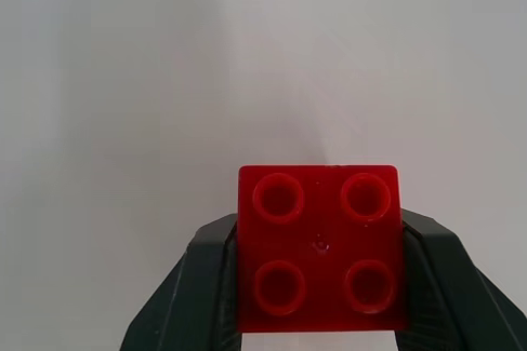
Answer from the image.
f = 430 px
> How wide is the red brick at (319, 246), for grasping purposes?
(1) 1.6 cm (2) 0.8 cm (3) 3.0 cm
(3)
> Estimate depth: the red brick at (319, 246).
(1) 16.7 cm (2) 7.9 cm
(2)
